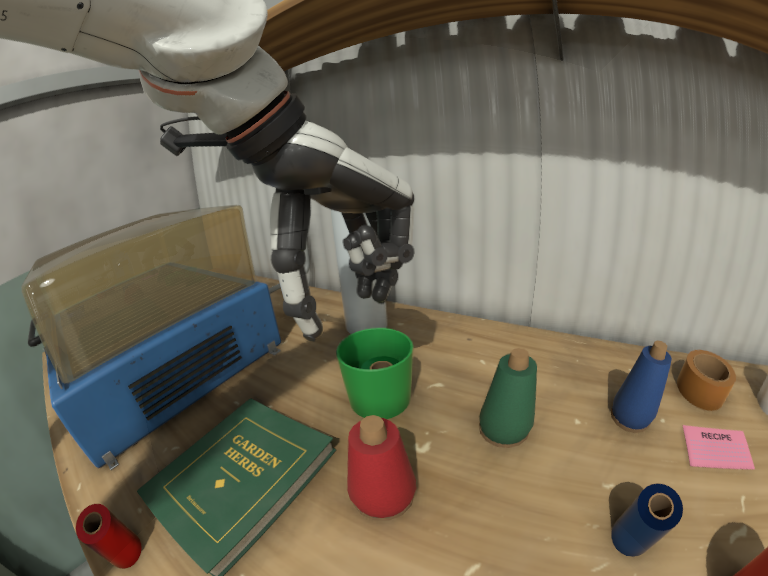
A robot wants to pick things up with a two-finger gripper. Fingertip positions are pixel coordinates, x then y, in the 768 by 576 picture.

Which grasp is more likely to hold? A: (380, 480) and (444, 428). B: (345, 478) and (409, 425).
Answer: B

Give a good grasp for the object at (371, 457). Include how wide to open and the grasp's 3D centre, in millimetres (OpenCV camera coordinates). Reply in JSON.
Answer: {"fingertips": [[337, 458], [415, 448]], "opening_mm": 68, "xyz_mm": [-7, 143, 250]}

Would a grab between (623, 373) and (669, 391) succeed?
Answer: No

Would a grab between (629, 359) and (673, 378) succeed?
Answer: Yes

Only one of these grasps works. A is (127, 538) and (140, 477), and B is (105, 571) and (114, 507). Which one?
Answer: B

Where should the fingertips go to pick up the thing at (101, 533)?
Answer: [[94, 560], [125, 514]]

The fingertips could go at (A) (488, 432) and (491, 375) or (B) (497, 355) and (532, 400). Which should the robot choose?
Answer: B

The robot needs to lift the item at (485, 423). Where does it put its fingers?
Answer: [[484, 375], [544, 385]]

